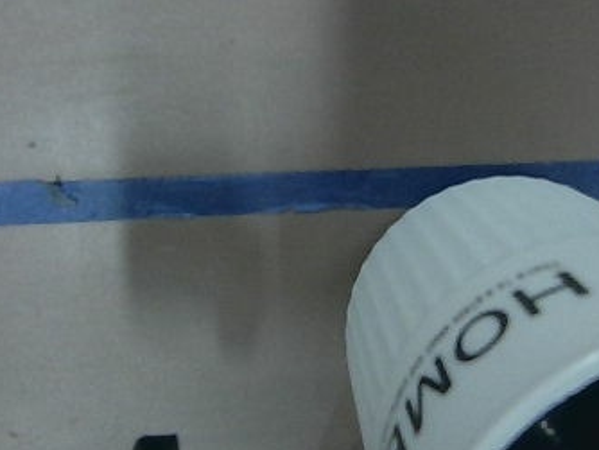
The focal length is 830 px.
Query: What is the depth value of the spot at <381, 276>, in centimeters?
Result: About 18.1cm
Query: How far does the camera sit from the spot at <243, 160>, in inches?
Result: About 7.5in
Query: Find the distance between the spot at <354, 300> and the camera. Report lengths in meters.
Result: About 0.194m
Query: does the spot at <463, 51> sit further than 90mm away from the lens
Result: Yes
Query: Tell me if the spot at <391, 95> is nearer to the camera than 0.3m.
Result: Yes
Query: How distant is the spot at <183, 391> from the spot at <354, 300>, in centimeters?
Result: About 4.9cm
